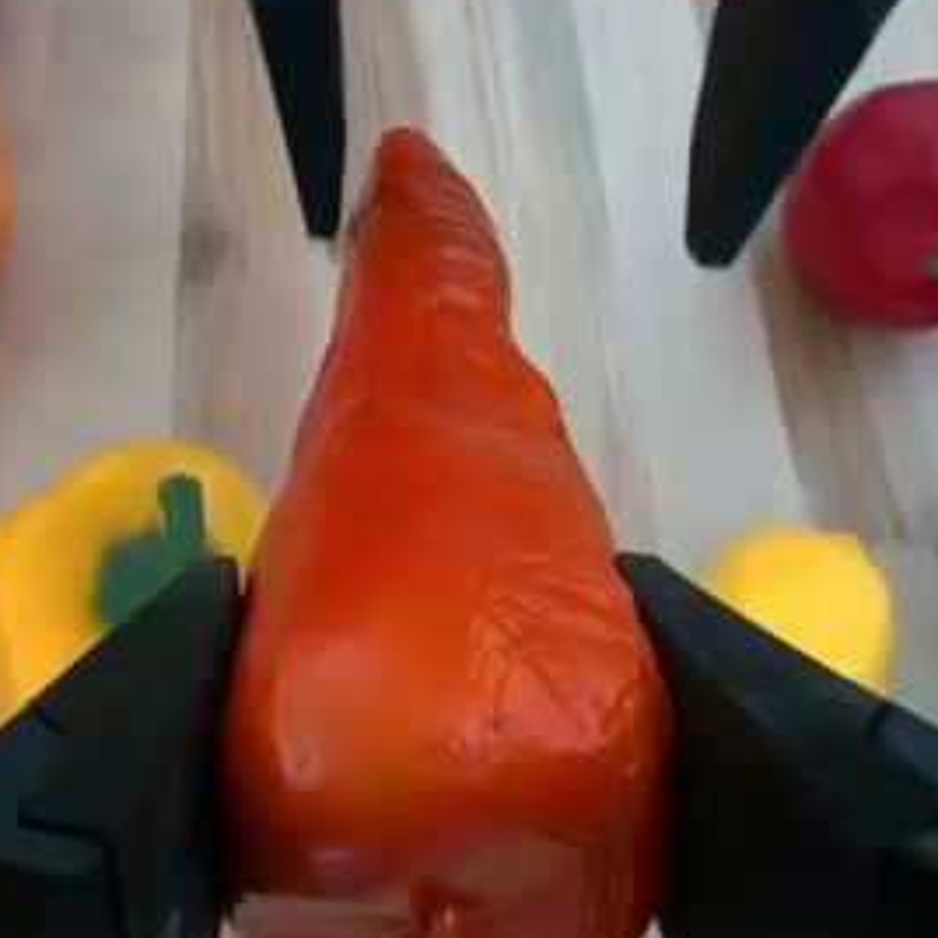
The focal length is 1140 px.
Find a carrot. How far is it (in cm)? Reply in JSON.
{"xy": [449, 708], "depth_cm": 8.2}
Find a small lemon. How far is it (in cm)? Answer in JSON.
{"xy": [799, 575], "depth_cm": 26.0}
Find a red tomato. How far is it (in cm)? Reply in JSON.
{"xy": [915, 218], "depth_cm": 29.7}
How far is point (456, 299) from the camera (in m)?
0.126
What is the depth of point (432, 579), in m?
0.091
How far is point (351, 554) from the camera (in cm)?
9.5
